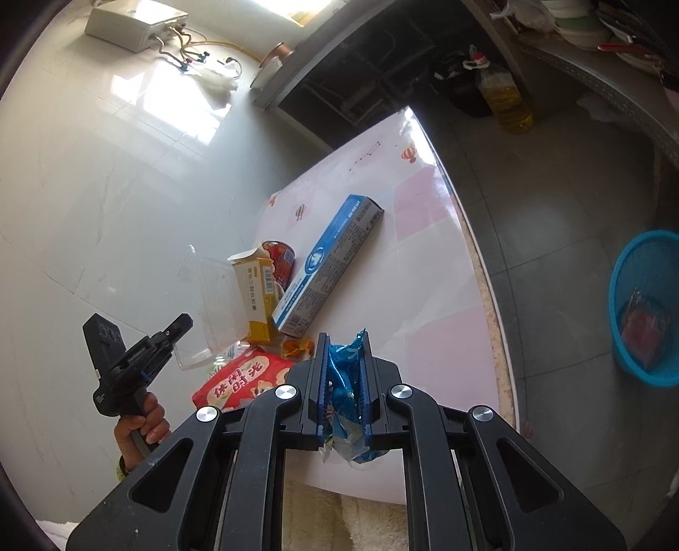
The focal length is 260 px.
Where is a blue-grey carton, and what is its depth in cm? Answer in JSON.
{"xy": [331, 263], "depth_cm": 31.7}
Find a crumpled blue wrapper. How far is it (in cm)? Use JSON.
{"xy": [345, 399], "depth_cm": 9.4}
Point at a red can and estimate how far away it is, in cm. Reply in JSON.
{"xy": [280, 259], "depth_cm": 42.3}
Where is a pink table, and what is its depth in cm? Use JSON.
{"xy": [425, 297], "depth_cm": 22.1}
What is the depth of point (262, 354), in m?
0.337
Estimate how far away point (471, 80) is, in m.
0.733
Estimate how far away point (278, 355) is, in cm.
35.3
